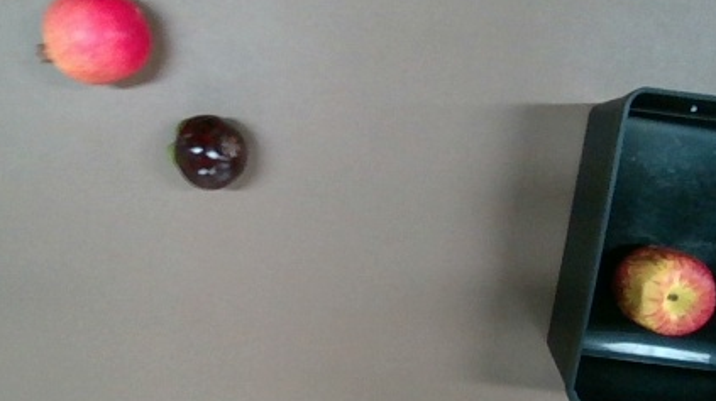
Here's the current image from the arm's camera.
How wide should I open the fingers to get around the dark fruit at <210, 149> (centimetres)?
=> I'd say 5.7 cm.
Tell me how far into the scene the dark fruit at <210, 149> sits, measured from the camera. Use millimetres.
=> Its depth is about 517 mm.
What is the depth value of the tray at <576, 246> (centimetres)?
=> Roughly 53.9 cm from the viewpoint.
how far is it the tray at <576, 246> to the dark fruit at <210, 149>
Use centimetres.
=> Somewhere around 30.6 cm.
